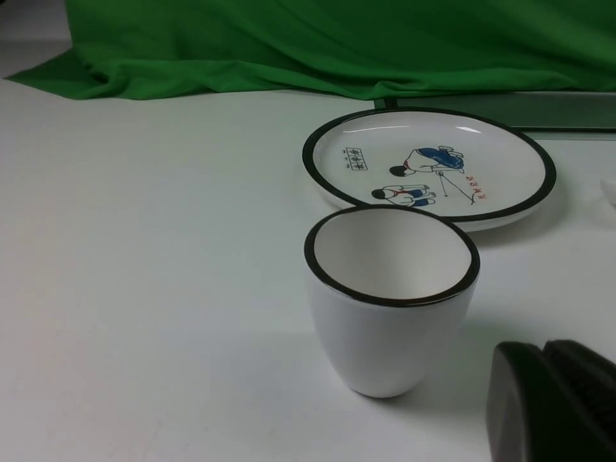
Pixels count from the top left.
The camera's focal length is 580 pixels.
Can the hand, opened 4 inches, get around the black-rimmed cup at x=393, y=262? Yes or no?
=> yes
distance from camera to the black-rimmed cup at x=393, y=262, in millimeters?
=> 295
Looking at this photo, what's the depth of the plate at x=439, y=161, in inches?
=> 19.0
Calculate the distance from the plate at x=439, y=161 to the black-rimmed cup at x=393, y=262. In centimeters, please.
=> 21.2
